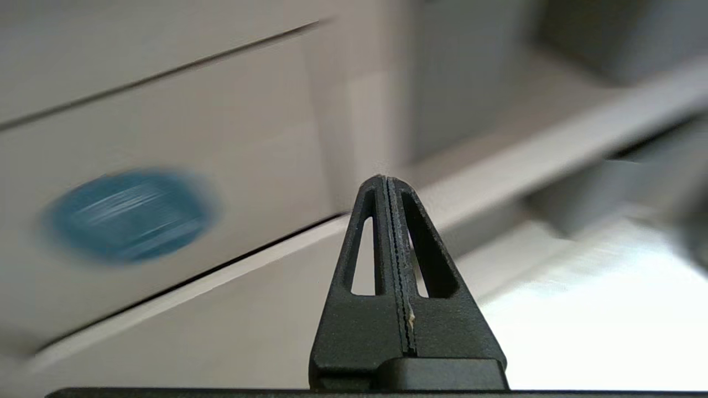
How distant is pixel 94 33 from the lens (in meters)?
0.175

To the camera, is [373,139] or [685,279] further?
[685,279]

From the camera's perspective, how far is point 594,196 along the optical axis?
775 millimetres

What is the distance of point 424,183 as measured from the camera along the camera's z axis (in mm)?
550

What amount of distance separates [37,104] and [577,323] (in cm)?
97.5

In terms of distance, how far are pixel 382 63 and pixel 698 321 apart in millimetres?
964

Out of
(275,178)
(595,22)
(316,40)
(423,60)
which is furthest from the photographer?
(595,22)

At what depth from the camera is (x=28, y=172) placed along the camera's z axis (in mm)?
206

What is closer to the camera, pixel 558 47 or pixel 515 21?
pixel 515 21

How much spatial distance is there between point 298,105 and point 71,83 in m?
0.131

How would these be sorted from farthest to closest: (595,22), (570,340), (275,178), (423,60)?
(570,340) > (595,22) > (423,60) > (275,178)

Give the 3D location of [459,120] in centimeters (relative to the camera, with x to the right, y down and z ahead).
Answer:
(16.4, -12.7, 54.6)

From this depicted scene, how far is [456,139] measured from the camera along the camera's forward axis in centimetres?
57.8

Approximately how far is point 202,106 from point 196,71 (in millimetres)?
24

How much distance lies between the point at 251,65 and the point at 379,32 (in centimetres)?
9.0

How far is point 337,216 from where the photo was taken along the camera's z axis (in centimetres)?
37.9

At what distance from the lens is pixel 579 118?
60.2 centimetres

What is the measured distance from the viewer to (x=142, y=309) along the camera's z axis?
1.099ft

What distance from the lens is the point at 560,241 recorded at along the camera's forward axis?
0.907 meters

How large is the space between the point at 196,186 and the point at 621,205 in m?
1.059

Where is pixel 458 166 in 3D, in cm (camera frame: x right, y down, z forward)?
(16.8, -6.0, 56.6)

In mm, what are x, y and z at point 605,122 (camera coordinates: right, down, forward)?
(421, -135, 590)

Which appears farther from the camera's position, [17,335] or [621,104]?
[621,104]
